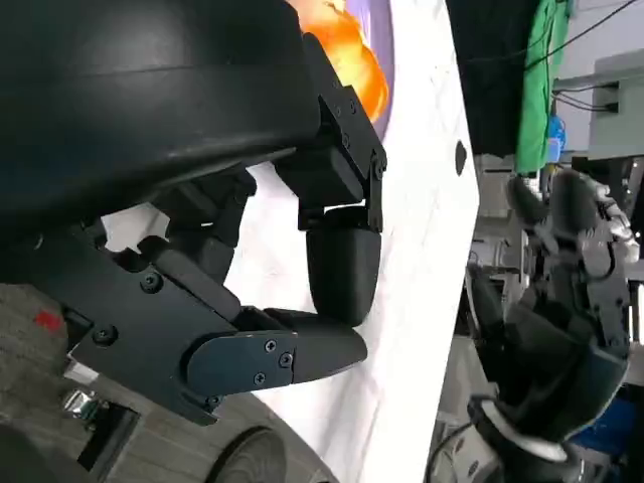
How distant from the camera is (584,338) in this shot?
0.711 ft

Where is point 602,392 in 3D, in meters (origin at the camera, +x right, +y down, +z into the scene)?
(0.151, 0.083, 0.216)

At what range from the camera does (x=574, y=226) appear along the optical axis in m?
0.220

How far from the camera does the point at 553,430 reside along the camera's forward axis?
23.1 cm

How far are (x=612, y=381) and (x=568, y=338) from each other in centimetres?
3.1

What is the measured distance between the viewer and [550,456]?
23.3 centimetres

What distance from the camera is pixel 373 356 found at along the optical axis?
0.392 m

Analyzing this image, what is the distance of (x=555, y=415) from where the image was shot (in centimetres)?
22.7

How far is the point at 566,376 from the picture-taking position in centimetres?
22.2

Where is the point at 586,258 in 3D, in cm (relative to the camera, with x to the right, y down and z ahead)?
(14.4, 0.8, 21.8)

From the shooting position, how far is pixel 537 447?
23.5 cm

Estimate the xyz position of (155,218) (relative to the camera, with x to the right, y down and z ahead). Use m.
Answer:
(-0.076, -0.011, 0.176)

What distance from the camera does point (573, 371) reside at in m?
0.218

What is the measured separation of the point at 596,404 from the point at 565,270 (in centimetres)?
7.6
